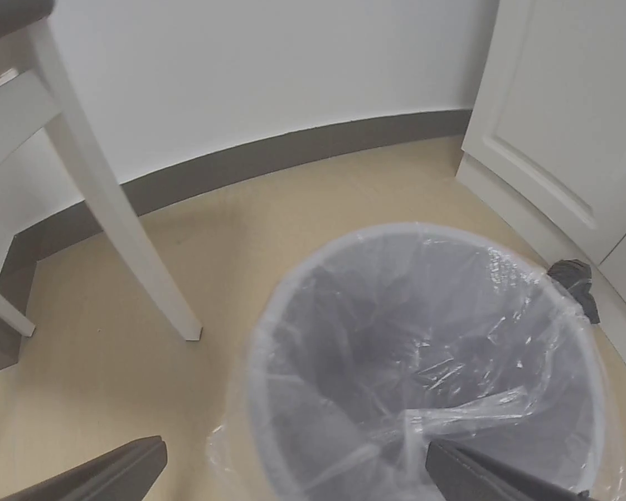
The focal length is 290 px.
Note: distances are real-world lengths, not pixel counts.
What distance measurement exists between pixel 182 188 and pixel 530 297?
2.227 ft

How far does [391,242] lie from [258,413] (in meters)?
0.15

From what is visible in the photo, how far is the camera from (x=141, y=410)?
32.3 centimetres

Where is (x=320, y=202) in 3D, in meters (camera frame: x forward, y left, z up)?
(0.638, -0.016, 0.106)

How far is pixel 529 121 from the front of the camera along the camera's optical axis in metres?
0.47

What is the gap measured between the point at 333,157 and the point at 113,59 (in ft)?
1.81

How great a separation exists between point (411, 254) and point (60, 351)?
57.7 cm

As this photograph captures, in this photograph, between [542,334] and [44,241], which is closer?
[542,334]

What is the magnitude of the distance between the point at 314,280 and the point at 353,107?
2.096ft

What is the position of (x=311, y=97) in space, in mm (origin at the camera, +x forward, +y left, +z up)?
(638, 1, 354)

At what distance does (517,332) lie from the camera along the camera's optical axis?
192 mm

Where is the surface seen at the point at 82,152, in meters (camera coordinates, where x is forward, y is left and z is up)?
(0.182, 0.175, 0.084)

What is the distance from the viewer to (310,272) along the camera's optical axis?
195 millimetres

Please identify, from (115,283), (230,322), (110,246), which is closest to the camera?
(230,322)

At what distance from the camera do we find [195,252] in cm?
53.8

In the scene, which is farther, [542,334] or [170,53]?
[170,53]

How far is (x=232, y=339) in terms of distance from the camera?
40.8 cm

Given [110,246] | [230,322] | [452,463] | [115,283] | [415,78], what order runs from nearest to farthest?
[452,463]
[230,322]
[115,283]
[110,246]
[415,78]

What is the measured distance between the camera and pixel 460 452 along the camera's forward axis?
0.231 ft

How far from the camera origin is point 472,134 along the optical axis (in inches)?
23.98

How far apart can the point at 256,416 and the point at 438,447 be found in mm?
88

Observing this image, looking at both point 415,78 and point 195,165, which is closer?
point 195,165

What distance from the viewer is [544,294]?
17.3 centimetres
